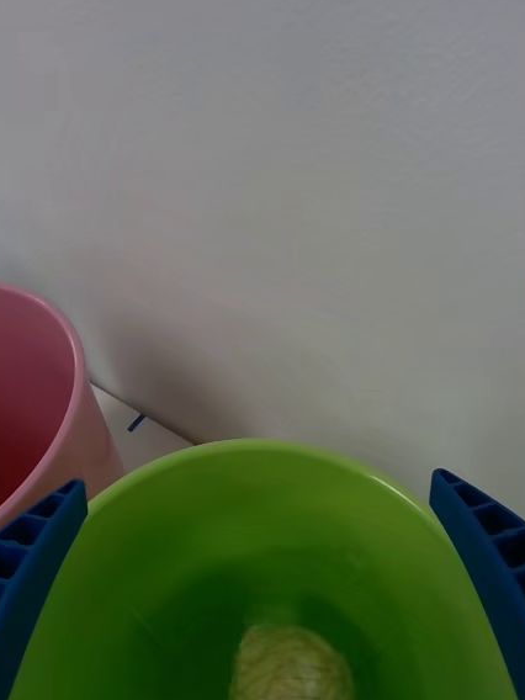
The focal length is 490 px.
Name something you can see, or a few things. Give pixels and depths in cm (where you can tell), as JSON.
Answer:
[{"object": "green bin", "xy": [175, 568], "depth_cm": 22.6}, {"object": "trash", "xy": [291, 682]}]

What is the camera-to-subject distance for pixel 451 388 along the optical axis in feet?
0.846

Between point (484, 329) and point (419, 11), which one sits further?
point (484, 329)

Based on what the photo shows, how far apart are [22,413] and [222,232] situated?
0.180 meters

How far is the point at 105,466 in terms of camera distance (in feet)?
0.825

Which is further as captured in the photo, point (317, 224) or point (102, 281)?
point (102, 281)

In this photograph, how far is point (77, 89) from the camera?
26.9 centimetres

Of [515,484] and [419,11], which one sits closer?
[419,11]

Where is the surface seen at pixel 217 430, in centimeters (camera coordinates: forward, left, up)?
(41.9, 3.9, -7.0)

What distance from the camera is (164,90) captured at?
24.1 cm

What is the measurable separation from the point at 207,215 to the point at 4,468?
0.777 feet

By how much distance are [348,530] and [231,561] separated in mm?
64

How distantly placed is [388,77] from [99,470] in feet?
0.711

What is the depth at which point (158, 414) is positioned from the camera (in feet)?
1.511

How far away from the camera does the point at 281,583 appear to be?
0.824 ft

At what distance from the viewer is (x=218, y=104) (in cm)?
23.0

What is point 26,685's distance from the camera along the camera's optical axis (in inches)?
6.25

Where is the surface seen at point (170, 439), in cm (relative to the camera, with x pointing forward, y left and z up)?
(45.3, 8.6, -8.4)
